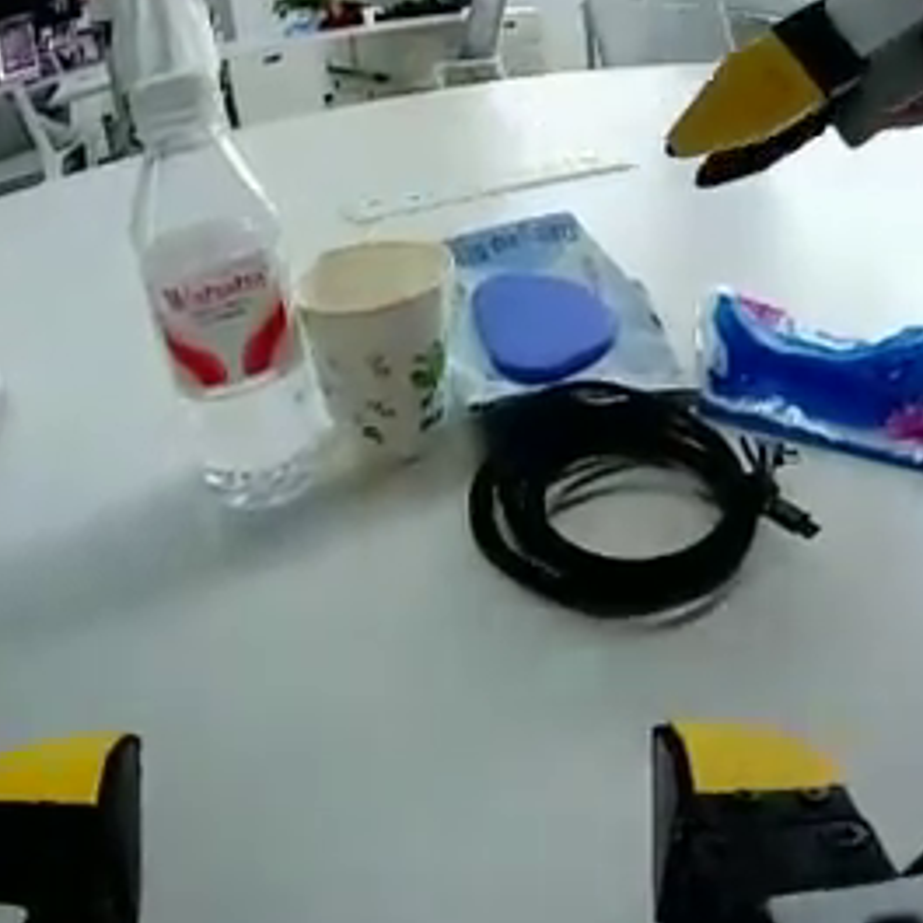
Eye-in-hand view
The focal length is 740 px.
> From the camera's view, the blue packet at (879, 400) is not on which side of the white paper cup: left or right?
Left.
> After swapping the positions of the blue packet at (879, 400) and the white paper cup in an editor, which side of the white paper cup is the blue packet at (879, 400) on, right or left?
Left.
